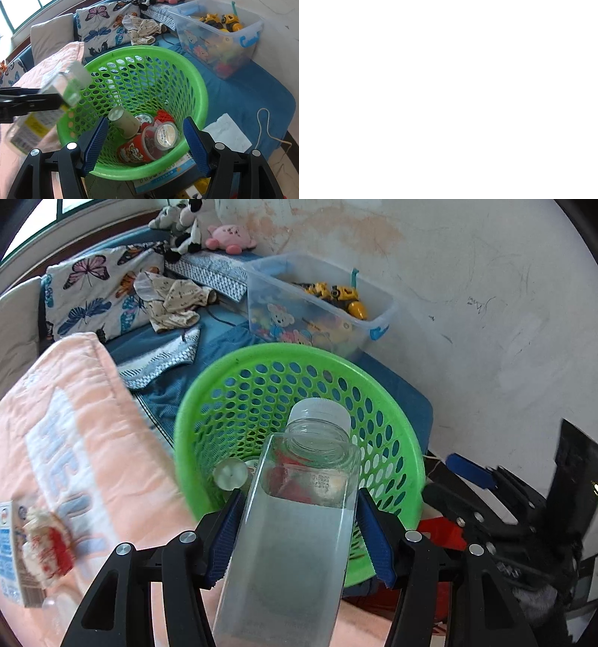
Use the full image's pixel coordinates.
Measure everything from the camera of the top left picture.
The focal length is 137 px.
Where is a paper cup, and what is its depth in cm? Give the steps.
Position in the image: (124, 120)
Endpoints: (116, 127), (132, 114)
Size in pixels = √((132 − 116)² + (127 − 114)²) = 21 px
True size ≈ 5.8 cm
Distance = focal length × true size ÷ size in pixels = 137 × 5.8 ÷ 21 = 37.8 cm
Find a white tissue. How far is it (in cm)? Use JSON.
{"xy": [226, 133], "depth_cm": 38.7}
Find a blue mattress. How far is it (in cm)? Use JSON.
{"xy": [255, 95], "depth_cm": 43.4}
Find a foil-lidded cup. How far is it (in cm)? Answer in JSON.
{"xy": [165, 135], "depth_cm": 30.3}
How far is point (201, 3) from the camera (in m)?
0.694
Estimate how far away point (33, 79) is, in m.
0.413
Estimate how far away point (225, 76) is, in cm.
53.0
